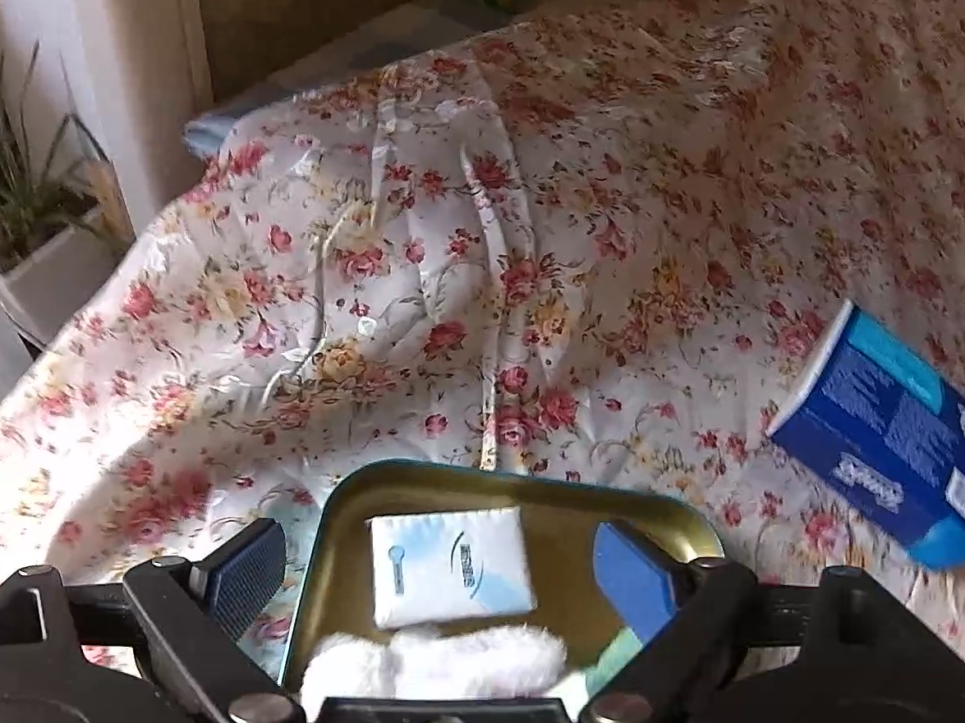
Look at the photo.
<question>If the white fluffy toy were slid to the white planter, which way would it move in the image, down or up?</question>
<answer>up</answer>
<question>Which way across the photo must the blue tissue box at (x=891, y=443) be dragged so that it reaches the teal-rimmed tin at (x=521, y=480)? Answer right or left.</question>
<answer>left</answer>
<question>Which side of the blue tissue box at (x=891, y=443) is the white fluffy toy on in the image, left or right?</question>
<answer>left</answer>
<question>Is the white tissue packet less than 0.03 metres in width? Yes or no?</question>
<answer>no</answer>
<question>Look at the white planter. Is the white tissue packet closer to the camera than that, or farther?</question>
<answer>closer</answer>
<question>To bring the blue tissue box at (x=891, y=443) over to the white fluffy toy, does the robot need to move it down or up in the image?</question>
<answer>down</answer>
<question>Pretend the robot grabs the white planter and brings it to the blue tissue box at (x=891, y=443). Does the gripper carry it left or right in the frame?</question>
<answer>right</answer>
<question>If the robot picked up the white tissue packet, which horizontal direction would it need to carry it to reach the blue tissue box at (x=891, y=443)?</question>
<answer>right</answer>
